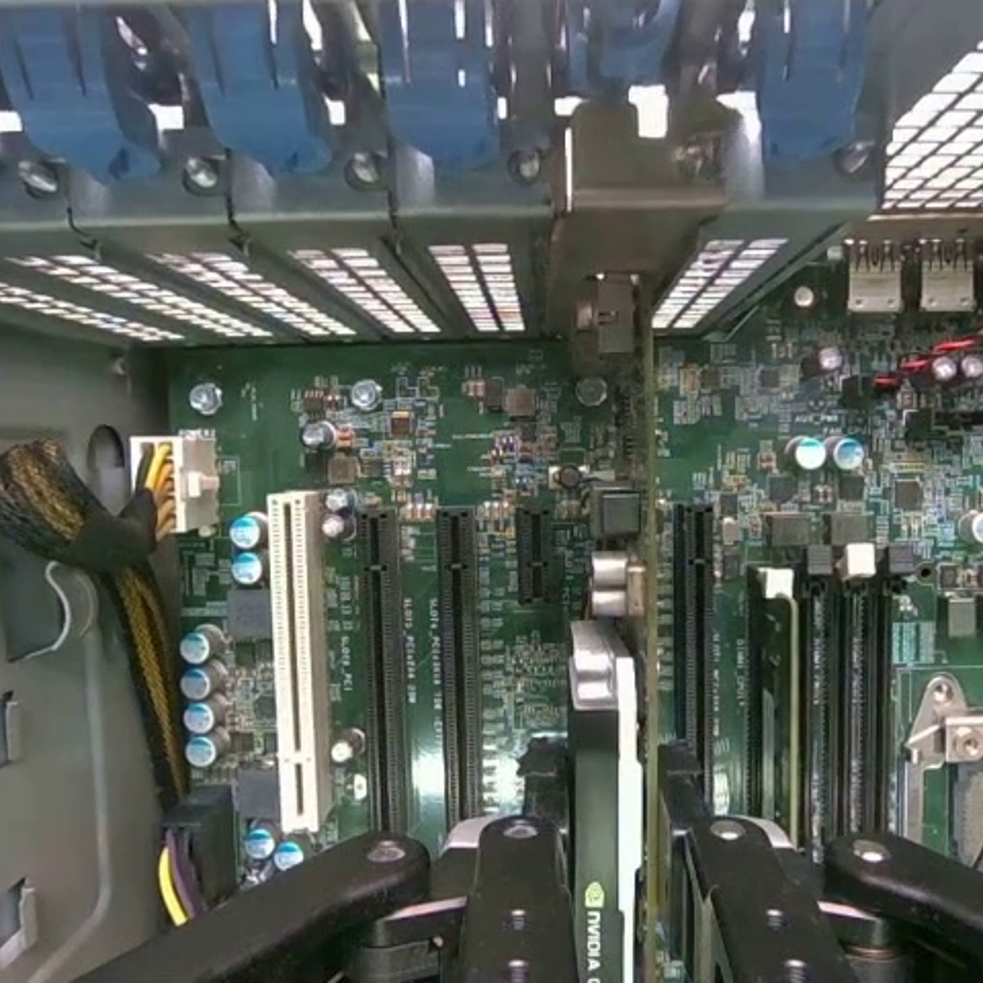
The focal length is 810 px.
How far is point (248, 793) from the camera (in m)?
0.212
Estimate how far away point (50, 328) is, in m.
0.166
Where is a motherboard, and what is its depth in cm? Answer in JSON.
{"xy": [930, 582], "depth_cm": 21.4}
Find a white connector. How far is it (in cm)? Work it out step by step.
Position in the image: (293, 510)
Edge pixels: (293, 492), (308, 829)
Size in the image = sqrt((308 - 293)^2 + (829 - 492)^2) = 337 px
Physical size: about 8.5 cm
Depth = focal length * physical size / size in the image = 810 * 8.5 / 337 = 20.4 cm
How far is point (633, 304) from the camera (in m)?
0.141
